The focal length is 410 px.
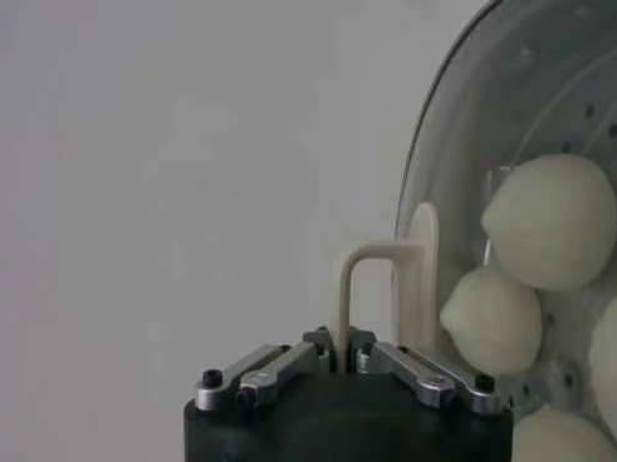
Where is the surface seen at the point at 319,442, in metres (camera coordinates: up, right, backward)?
(-0.064, 0.003, -0.124)

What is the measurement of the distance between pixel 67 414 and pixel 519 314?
0.528 meters

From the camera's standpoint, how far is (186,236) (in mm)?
509

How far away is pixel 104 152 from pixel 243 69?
0.188 meters

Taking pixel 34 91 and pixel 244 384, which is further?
pixel 34 91

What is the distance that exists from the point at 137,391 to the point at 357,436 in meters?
0.477

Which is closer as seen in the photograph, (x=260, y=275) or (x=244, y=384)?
(x=244, y=384)

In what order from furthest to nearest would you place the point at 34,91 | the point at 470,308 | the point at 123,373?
the point at 123,373, the point at 34,91, the point at 470,308

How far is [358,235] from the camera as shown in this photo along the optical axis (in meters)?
0.528

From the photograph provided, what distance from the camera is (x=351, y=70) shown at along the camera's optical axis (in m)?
0.511

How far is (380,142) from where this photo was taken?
522mm

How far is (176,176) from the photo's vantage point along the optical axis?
1.626ft

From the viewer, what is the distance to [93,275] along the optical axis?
494 mm

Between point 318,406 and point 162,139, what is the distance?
16.59 inches

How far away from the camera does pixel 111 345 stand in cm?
50.8

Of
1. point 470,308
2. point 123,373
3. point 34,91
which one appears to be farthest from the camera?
point 123,373

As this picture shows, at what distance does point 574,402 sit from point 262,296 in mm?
369

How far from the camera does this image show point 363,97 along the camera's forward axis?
20.34 inches

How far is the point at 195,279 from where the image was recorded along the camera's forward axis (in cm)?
51.9

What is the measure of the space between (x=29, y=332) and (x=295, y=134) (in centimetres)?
39.3

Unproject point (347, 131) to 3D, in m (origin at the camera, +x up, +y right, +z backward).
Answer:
(0.126, 0.049, -0.521)

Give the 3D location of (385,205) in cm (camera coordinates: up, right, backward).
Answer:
(3.3, 9.8, -52.7)

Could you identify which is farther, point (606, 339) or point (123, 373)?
point (123, 373)
